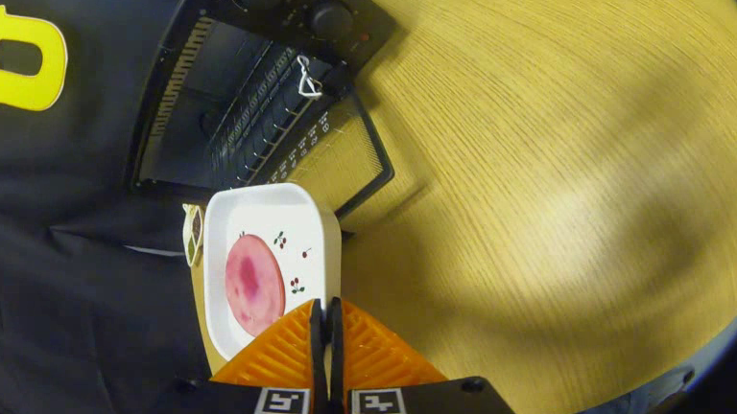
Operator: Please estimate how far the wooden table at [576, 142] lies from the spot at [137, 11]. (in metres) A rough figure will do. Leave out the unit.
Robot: 0.77
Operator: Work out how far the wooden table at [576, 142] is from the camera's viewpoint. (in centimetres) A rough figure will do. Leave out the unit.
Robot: 16
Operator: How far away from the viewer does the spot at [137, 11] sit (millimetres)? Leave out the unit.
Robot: 372
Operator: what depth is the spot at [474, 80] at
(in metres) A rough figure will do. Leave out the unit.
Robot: 0.21
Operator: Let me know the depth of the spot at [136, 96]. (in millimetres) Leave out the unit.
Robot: 539
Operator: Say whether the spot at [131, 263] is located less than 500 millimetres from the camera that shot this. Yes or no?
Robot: No
